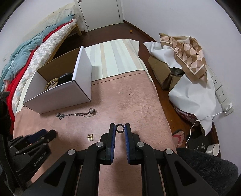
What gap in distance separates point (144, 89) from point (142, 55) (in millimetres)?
858

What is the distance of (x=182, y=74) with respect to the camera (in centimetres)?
47.7

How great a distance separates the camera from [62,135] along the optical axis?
0.153m

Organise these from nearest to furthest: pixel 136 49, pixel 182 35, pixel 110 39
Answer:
pixel 136 49
pixel 182 35
pixel 110 39

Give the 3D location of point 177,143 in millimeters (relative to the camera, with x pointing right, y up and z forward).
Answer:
(343, -239, 431)

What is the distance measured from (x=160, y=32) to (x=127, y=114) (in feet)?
3.323

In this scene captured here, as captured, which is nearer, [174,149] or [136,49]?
[174,149]

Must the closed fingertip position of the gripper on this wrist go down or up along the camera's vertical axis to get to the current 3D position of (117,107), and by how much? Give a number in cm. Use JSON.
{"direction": "up", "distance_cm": 2.7}

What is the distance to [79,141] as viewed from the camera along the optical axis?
5.73 inches

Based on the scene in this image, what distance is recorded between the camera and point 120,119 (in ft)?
0.511

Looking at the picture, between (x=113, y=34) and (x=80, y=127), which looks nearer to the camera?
(x=80, y=127)

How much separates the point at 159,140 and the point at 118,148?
66 mm

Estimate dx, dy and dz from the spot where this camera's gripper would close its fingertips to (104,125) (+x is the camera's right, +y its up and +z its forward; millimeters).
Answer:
(-28, -3, 25)

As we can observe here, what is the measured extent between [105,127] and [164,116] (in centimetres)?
10.4

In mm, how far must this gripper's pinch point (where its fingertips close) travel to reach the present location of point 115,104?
54

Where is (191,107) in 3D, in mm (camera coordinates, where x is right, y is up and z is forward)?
(387, -26, 393)

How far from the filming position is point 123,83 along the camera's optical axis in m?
0.188

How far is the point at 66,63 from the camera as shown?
199mm

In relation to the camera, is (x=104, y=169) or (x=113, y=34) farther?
(x=113, y=34)

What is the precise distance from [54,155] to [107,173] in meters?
0.116

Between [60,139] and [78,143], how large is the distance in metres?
0.048

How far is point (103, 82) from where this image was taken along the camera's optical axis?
0.197 m

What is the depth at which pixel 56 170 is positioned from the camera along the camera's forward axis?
0.040 metres

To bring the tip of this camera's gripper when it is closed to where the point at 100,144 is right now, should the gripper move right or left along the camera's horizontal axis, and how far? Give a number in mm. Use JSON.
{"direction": "left", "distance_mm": 18}

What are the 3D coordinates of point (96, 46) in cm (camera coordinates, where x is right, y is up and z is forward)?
(-8.7, 20.8, 28.8)

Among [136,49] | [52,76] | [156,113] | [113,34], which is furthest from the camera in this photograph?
[113,34]

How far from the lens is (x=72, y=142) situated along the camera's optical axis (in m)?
0.145
